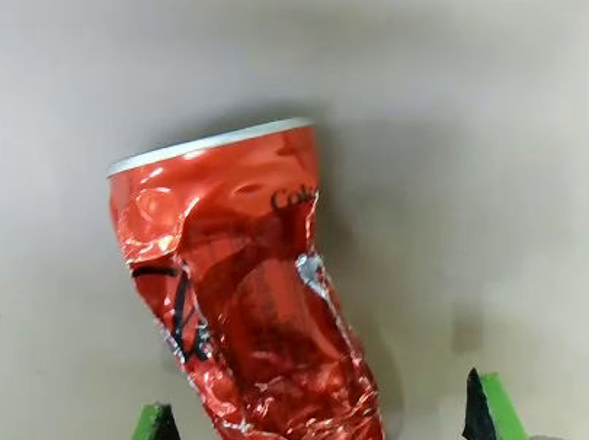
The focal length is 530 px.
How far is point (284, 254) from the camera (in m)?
0.112
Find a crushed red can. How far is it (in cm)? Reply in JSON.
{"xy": [213, 215], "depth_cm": 10.4}
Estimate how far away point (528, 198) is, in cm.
14.6
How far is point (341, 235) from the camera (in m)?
0.151
